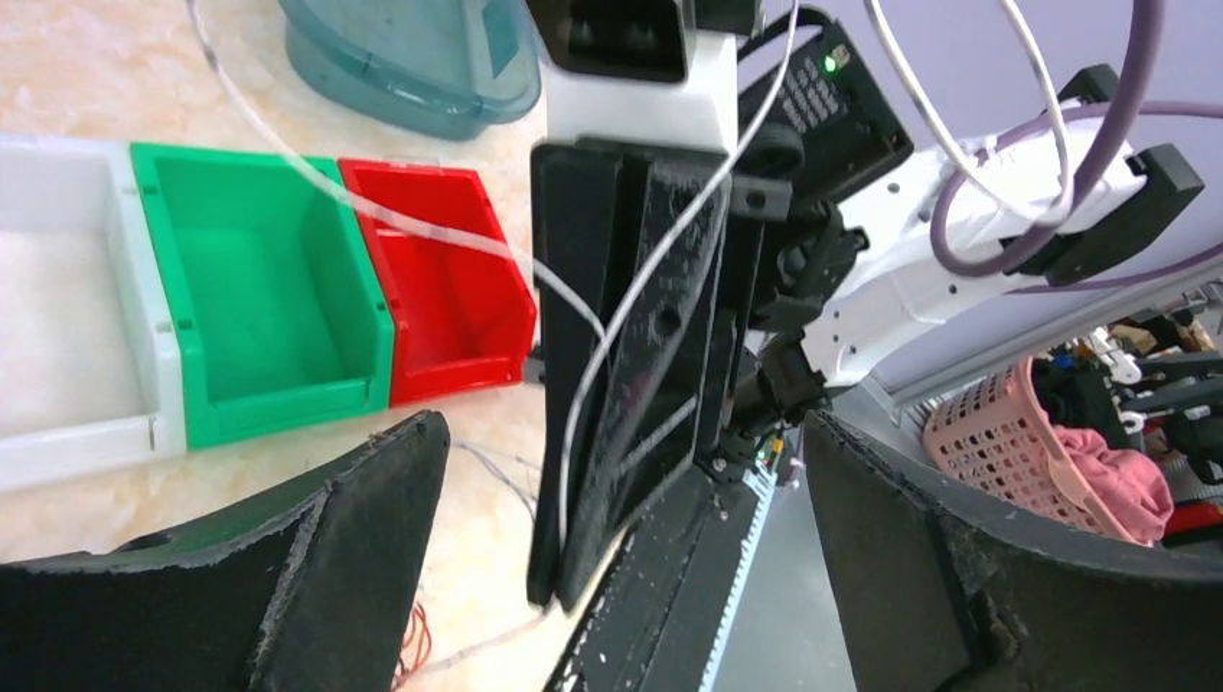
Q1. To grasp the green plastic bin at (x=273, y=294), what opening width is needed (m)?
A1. roughly 0.119 m

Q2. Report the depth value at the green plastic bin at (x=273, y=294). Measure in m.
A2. roughly 0.454 m

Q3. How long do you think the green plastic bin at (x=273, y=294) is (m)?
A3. roughly 0.181 m

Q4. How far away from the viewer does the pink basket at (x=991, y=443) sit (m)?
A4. roughly 0.868 m

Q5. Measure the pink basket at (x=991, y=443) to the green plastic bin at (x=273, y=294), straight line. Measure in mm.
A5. roughly 896 mm

